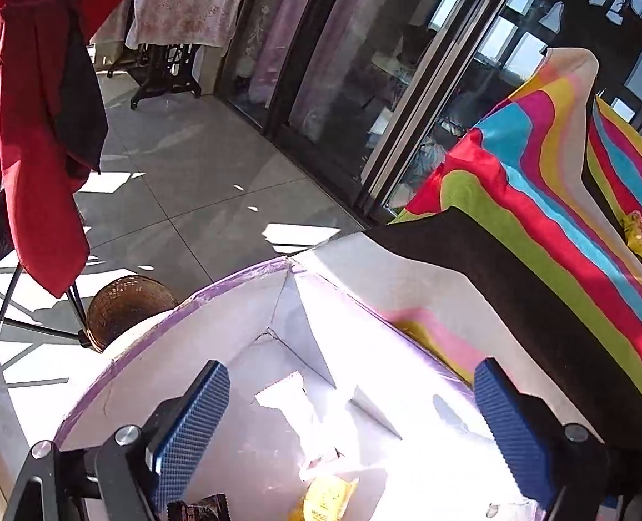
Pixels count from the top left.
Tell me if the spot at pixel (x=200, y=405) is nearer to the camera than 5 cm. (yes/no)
no

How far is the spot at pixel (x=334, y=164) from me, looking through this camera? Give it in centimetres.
137.7 cm

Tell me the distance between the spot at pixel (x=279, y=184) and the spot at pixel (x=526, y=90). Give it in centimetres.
110.0 cm

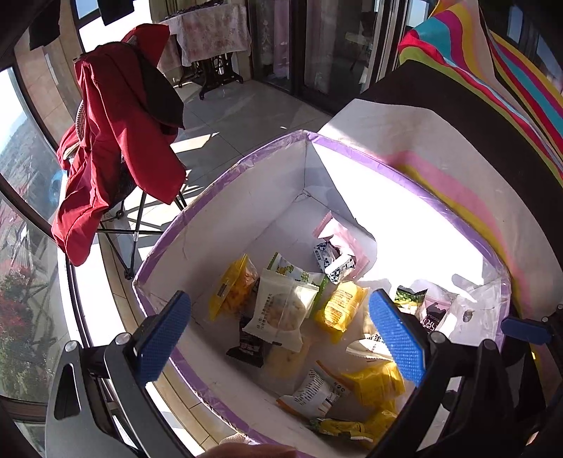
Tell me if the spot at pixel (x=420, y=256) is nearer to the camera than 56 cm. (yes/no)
yes

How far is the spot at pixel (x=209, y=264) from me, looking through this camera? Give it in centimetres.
23.4 cm

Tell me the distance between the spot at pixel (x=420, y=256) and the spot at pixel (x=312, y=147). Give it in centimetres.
19.3 cm

